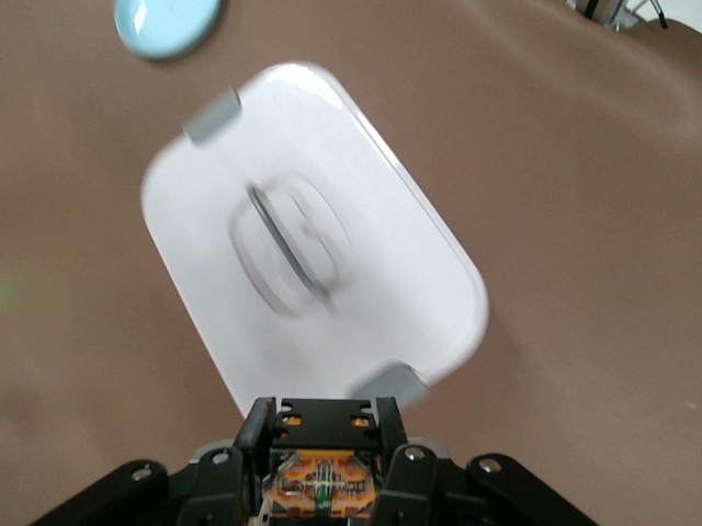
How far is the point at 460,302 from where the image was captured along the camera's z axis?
33.8cm

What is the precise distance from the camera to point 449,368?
1.111 ft

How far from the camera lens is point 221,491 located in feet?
0.316

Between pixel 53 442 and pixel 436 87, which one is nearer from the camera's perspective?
pixel 436 87

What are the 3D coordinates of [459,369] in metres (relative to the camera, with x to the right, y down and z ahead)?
(0.118, 0.118, 0.476)

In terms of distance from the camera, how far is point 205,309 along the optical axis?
39.6cm

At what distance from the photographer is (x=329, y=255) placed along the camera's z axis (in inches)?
14.61

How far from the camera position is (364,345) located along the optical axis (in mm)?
352

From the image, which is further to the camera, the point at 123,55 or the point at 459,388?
the point at 123,55

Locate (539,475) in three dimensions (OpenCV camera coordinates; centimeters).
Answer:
(19.4, 22.0, 44.0)

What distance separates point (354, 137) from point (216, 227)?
15.5 centimetres

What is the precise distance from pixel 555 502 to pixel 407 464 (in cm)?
3.5

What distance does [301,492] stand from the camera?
0.434 feet

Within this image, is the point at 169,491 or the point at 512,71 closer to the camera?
the point at 169,491

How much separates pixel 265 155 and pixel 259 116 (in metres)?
0.041

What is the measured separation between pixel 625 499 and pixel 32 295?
32.26 inches

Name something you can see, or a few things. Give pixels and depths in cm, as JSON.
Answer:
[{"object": "blue plate", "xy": [165, 23], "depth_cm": 64.5}]

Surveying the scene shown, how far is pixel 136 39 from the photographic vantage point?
0.653 metres
